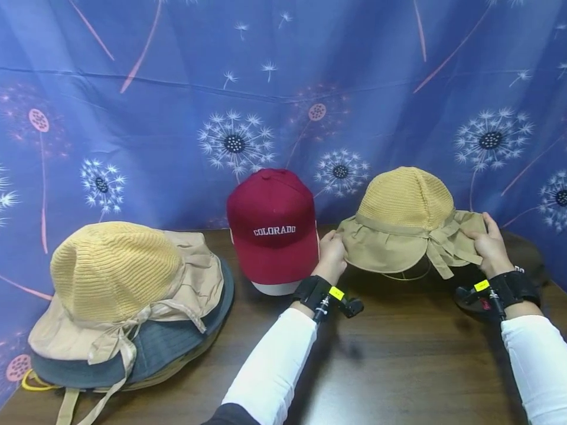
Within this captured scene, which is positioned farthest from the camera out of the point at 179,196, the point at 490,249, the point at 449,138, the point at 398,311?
the point at 179,196

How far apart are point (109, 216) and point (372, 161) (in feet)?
2.15

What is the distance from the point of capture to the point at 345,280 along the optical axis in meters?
0.61

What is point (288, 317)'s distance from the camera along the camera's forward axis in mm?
396

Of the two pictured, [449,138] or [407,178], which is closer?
[407,178]

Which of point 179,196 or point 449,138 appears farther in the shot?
point 179,196

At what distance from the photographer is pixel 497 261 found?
450 mm

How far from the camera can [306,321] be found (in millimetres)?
389

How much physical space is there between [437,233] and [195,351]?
0.49m

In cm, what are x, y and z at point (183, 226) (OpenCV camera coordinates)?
(-28.7, 4.4, 82.9)

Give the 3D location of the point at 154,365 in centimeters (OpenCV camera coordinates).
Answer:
(-19.1, 25.3, 43.1)

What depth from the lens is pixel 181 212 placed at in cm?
81.0

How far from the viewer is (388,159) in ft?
2.25

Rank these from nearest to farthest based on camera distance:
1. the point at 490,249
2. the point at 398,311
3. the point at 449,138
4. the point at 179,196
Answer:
the point at 490,249 < the point at 398,311 < the point at 449,138 < the point at 179,196

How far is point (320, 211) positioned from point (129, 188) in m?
0.52

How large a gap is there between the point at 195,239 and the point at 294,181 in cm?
28.5

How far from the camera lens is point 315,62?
551 millimetres

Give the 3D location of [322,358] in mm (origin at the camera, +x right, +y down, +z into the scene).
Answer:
(67, 277, 465)

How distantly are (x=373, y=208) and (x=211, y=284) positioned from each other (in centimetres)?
36.8

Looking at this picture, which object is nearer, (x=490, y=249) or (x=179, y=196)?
(x=490, y=249)

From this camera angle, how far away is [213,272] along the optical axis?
0.60 metres

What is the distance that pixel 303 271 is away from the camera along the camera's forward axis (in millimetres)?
526

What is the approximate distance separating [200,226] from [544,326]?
78.5 centimetres
